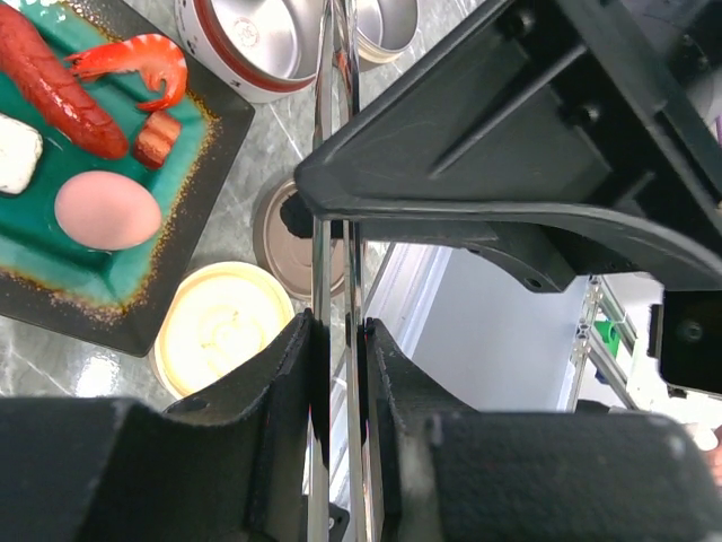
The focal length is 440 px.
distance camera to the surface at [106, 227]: 10 inches
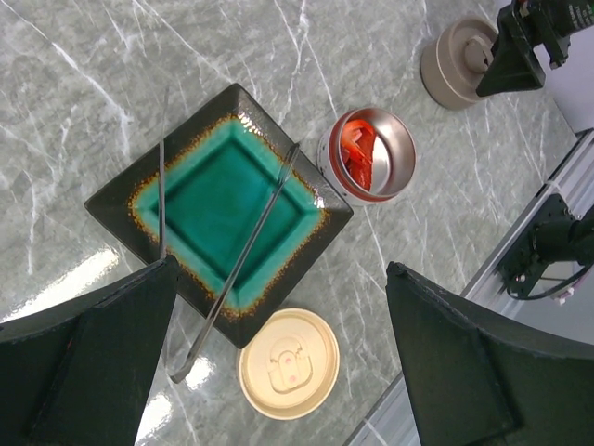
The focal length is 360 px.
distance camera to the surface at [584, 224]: 19 inches
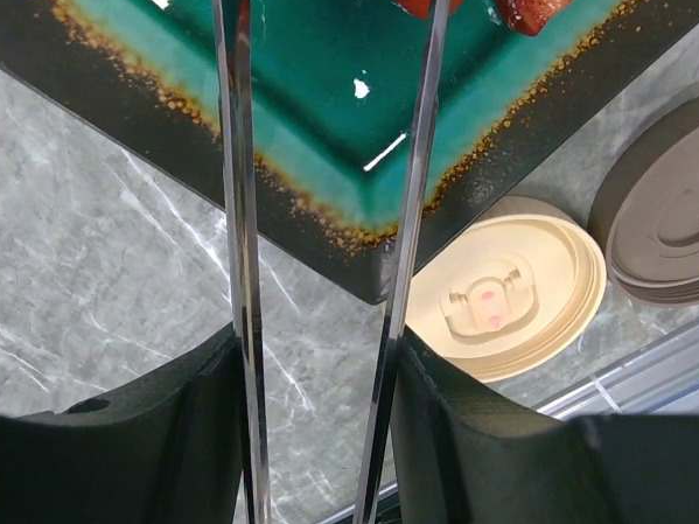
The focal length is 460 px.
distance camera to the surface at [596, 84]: 7 inches
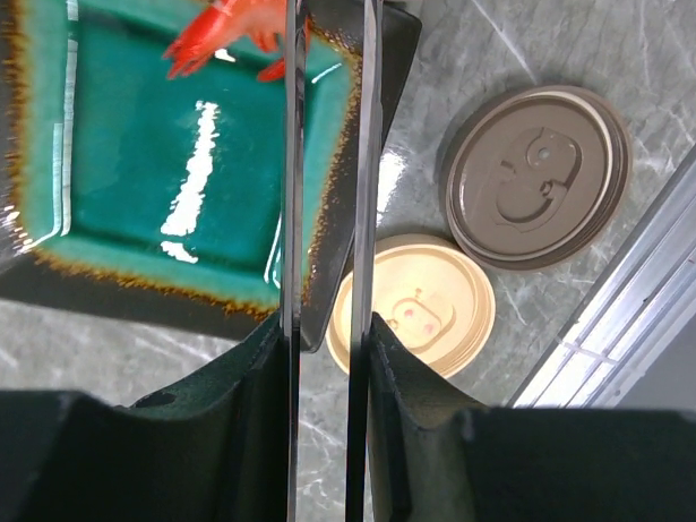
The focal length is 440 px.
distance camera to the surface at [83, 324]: 12 inches
